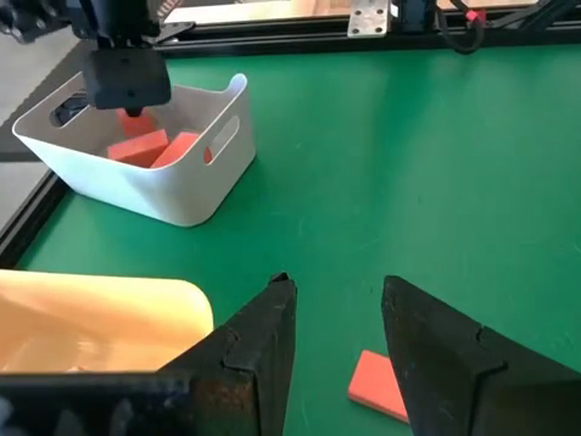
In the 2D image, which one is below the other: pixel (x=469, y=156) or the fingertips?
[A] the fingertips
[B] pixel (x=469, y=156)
A

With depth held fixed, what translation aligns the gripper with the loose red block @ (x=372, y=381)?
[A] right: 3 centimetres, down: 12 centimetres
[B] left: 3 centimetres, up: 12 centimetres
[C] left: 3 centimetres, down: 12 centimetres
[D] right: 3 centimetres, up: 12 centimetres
A

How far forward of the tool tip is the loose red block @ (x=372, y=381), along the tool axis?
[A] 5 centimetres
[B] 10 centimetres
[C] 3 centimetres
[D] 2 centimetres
B

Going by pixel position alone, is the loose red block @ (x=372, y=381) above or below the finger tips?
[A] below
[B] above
A

